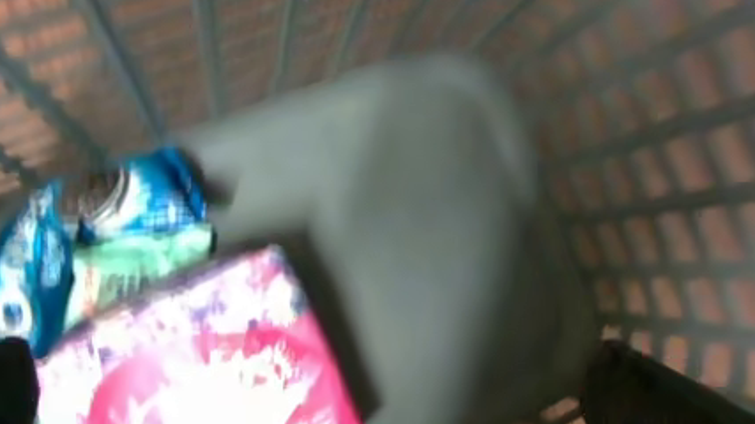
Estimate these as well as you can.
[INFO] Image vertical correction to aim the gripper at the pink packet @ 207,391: down
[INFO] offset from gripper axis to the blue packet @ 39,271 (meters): left by 0.137, down by 0.104
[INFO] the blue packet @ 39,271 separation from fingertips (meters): 0.242
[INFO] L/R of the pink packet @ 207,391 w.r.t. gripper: left
